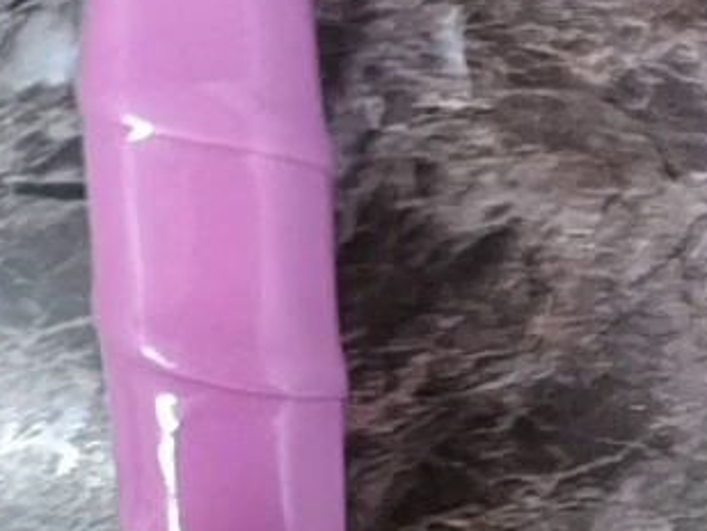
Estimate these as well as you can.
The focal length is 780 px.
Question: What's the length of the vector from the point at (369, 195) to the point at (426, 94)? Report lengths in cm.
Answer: 1.4

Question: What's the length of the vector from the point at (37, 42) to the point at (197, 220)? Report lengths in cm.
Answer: 4.1

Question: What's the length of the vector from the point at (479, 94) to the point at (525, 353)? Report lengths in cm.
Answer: 3.3

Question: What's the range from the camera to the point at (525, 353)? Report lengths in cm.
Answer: 10.0

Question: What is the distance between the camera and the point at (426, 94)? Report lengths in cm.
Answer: 9.5

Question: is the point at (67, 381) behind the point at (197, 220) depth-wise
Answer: yes

